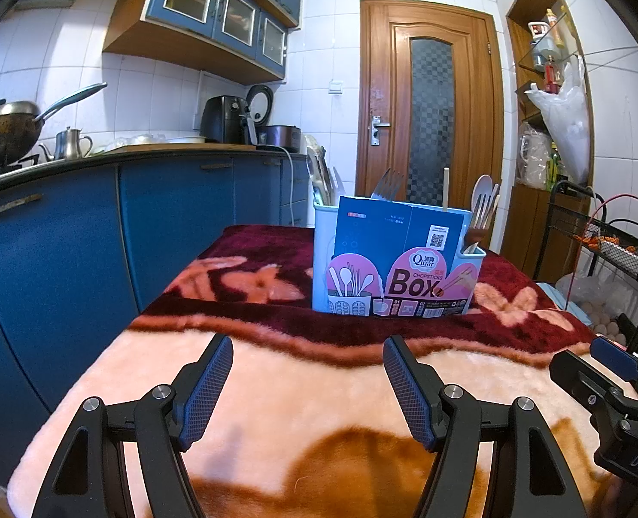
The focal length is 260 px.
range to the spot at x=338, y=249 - 0.24 metres
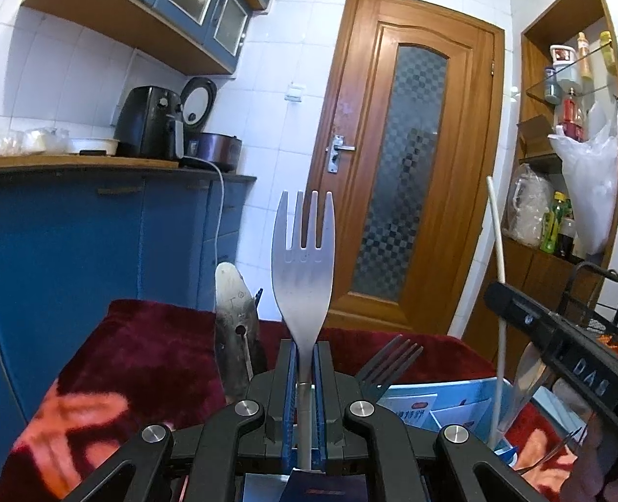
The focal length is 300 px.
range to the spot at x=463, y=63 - 1.15 metres
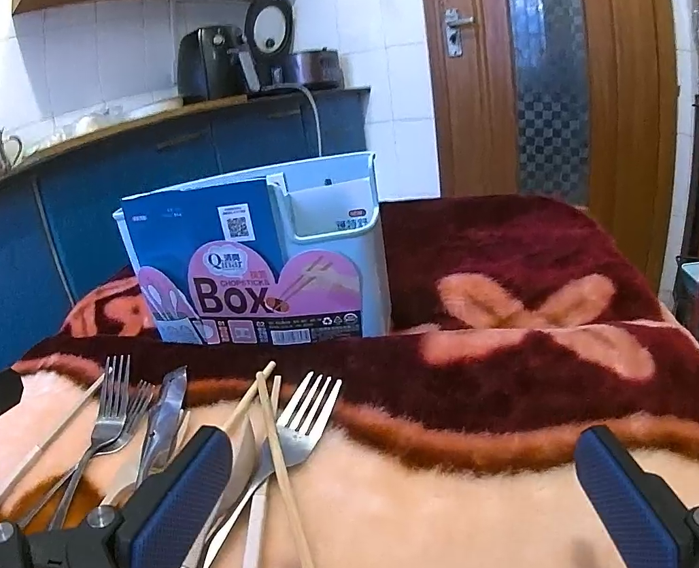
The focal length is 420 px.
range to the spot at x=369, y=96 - 1.52 metres
